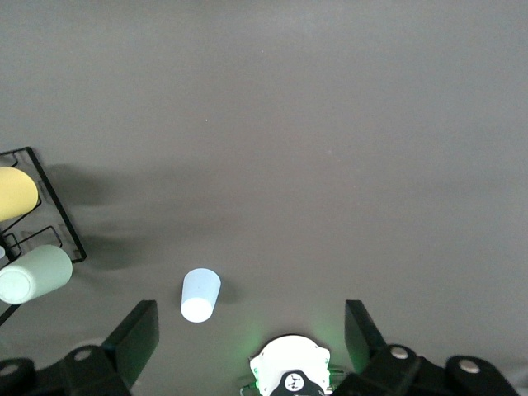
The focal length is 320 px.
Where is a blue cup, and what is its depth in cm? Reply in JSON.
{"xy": [200, 295], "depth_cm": 57.7}
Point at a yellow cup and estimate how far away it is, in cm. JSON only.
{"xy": [16, 192], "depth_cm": 45.4}
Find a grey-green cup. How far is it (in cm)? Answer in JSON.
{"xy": [35, 275], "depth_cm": 45.9}
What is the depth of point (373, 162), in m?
0.588
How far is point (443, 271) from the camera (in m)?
0.700
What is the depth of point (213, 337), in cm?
72.2
